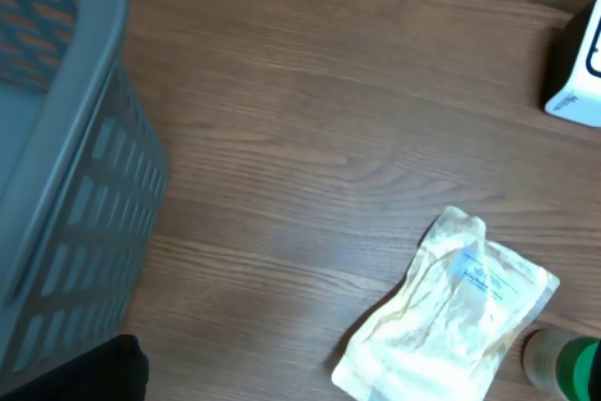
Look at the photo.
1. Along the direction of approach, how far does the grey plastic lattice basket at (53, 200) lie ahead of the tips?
Estimated 8.1 centimeters.
